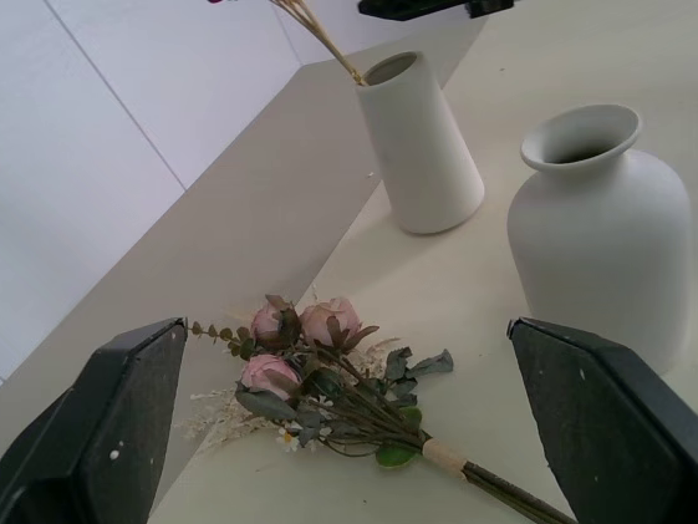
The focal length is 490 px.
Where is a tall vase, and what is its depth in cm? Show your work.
Location: (428, 171)
Opposite edges: (380, 63), (450, 226)
Span in the image = sqrt((450 - 380)**2 + (226 - 63)**2) = 177 px
Real span ~ 14.4 cm
Depth = focal length * real span / span in the image = 490 * 14.4 / 177 = 39.9 cm
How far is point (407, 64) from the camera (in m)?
0.373
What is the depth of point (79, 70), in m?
0.664
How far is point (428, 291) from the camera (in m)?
0.379
